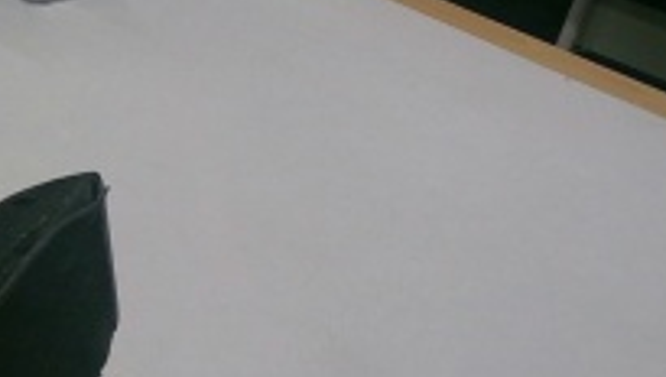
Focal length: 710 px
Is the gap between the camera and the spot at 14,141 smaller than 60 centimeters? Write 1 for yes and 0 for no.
1
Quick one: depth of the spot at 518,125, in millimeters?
356 millimeters
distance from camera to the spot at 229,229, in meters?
0.247 meters
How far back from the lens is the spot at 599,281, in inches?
10.4 inches
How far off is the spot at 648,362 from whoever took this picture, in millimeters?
234 millimeters
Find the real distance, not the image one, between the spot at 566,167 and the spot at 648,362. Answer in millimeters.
118 millimeters
